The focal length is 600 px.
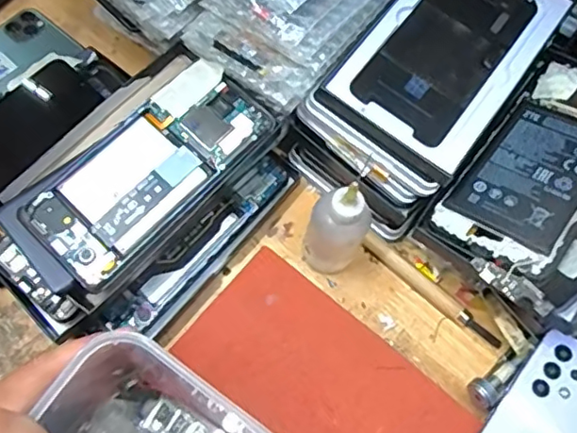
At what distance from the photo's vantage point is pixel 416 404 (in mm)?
385

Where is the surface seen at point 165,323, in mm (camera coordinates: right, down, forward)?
(-80, 68, 389)

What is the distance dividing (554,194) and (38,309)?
31.9cm

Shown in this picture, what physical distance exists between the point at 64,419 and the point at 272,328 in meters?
0.14

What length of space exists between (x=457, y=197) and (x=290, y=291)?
124 millimetres

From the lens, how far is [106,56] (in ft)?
1.53

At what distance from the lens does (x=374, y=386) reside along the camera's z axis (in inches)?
15.25

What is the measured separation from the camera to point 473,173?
38.1 centimetres

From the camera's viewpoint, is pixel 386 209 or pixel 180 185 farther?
pixel 386 209

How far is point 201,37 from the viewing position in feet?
1.25

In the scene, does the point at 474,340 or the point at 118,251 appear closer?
the point at 118,251

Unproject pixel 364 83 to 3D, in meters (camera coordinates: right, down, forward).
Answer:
(0.048, -0.085, 0.380)

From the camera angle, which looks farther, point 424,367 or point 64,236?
point 424,367

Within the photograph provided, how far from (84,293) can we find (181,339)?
0.233ft

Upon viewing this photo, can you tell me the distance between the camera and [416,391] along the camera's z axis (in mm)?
388

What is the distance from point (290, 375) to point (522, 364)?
0.14m

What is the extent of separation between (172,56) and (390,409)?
274 millimetres

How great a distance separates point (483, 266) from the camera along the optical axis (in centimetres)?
35.3

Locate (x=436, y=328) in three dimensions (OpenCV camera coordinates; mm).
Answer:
(97, 73, 410)

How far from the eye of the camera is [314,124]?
403mm

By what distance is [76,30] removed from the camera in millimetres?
488
